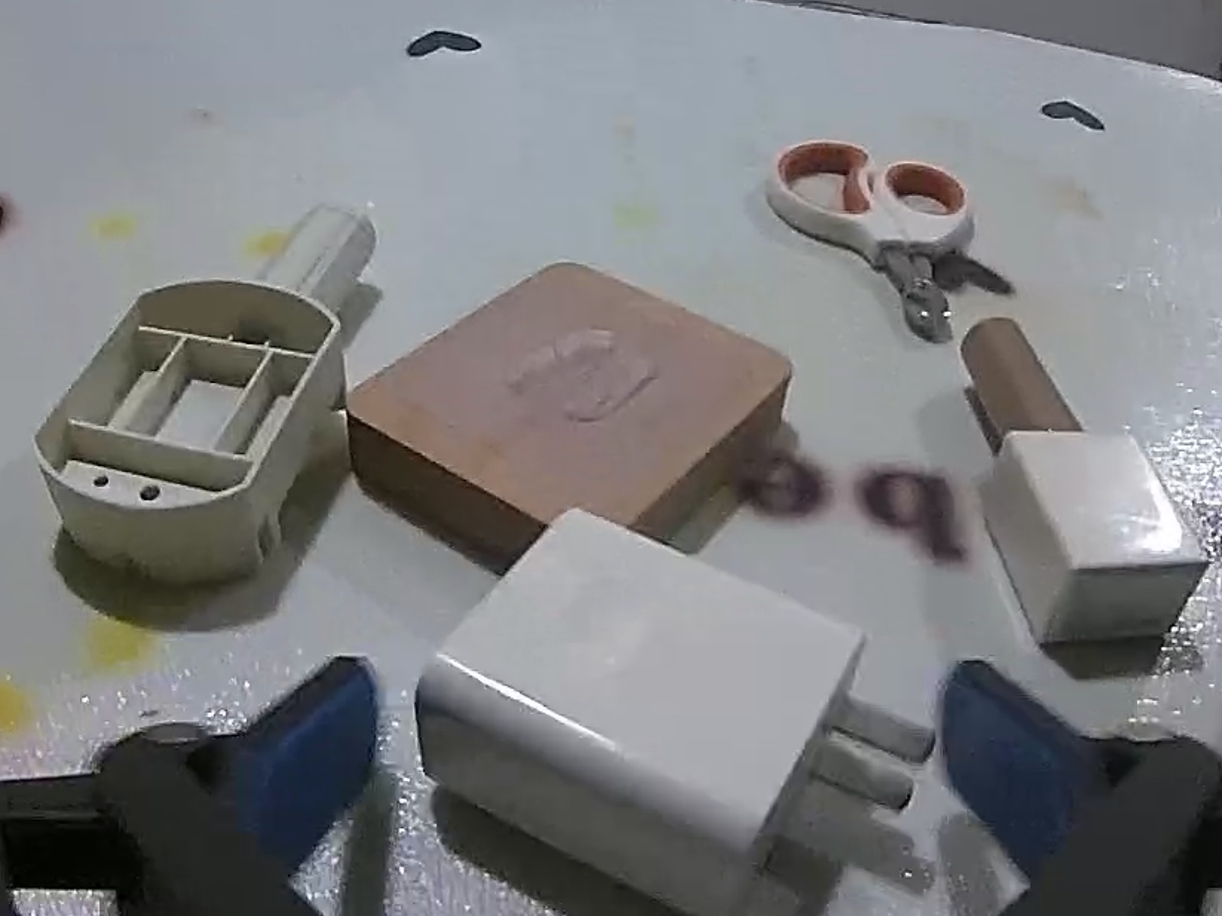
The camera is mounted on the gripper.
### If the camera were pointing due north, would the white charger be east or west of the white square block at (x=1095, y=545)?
west

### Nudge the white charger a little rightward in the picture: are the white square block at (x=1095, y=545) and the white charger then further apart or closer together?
closer together

